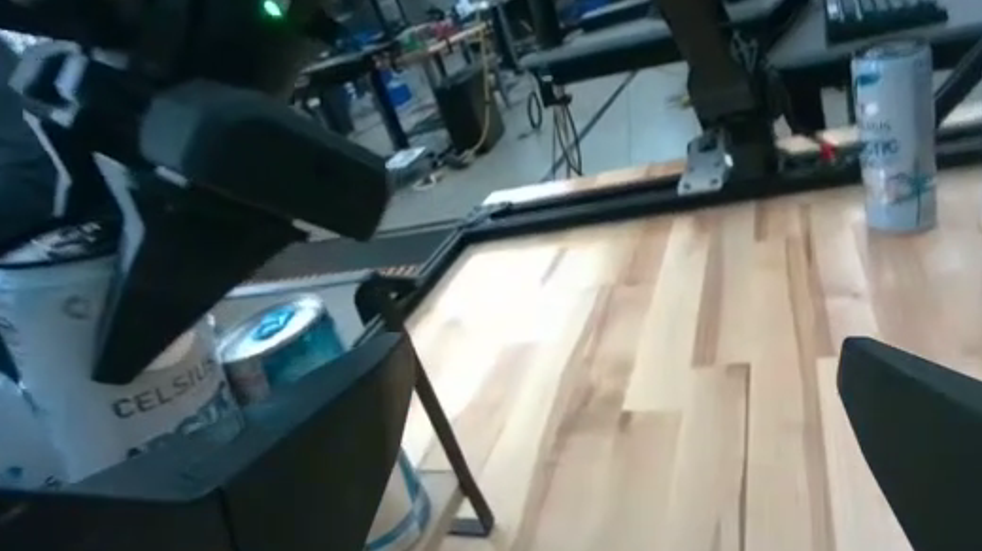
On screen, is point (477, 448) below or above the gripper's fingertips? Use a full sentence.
In the picture, point (477, 448) is below the gripper's fingertips.
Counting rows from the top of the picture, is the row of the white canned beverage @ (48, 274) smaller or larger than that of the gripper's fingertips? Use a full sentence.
The row number is smaller for the white canned beverage @ (48, 274).
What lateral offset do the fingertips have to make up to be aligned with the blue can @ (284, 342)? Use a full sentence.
To line the gripper up with the blue can @ (284, 342), it needs to move 13.5 cm left.
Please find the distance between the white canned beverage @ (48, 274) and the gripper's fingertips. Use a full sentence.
The gap from the gripper tips to the white canned beverage @ (48, 274) is around 19.0 cm.
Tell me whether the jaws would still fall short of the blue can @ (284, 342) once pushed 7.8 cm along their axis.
Yes
